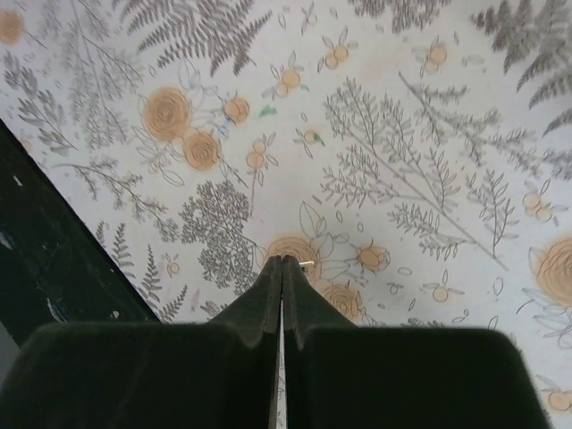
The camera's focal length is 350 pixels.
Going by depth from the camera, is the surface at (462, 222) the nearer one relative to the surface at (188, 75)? yep
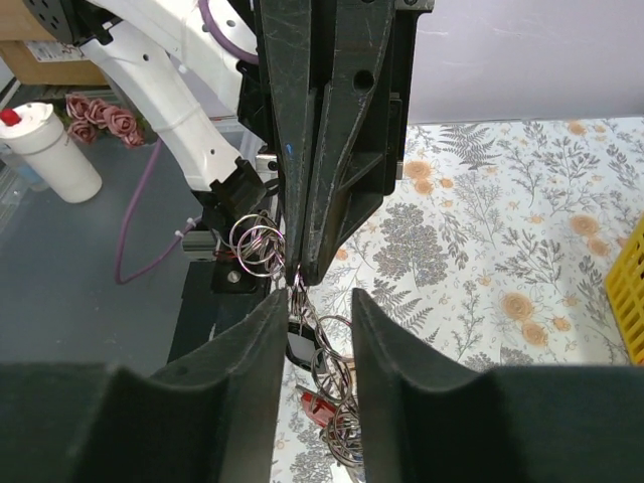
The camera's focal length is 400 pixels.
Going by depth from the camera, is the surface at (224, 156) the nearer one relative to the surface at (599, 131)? yep
